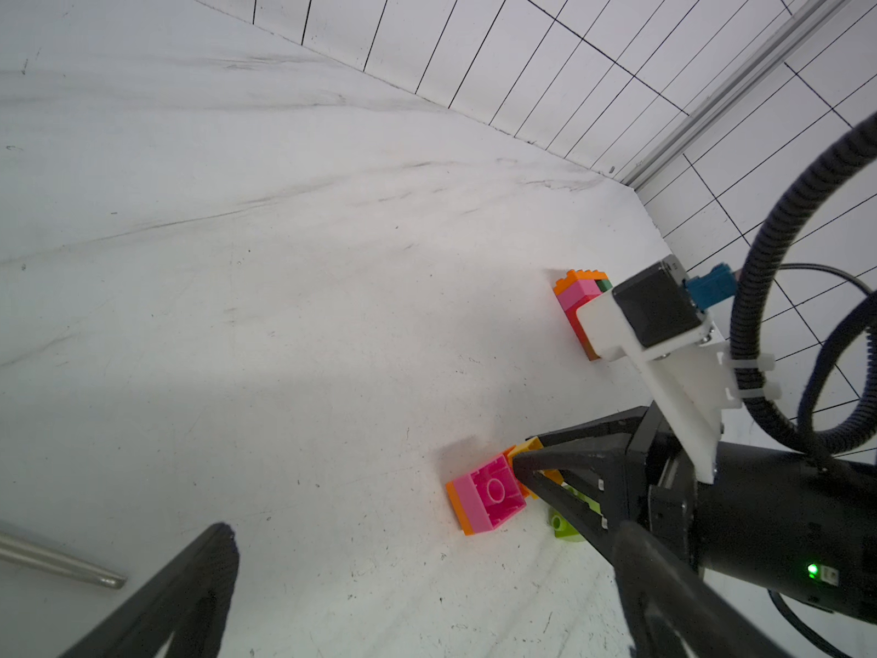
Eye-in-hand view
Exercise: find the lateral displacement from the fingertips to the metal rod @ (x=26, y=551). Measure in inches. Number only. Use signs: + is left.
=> 5.8
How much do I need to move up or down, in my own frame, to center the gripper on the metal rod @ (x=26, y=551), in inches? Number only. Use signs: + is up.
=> -1.6
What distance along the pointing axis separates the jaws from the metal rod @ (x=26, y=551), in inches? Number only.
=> 1.0
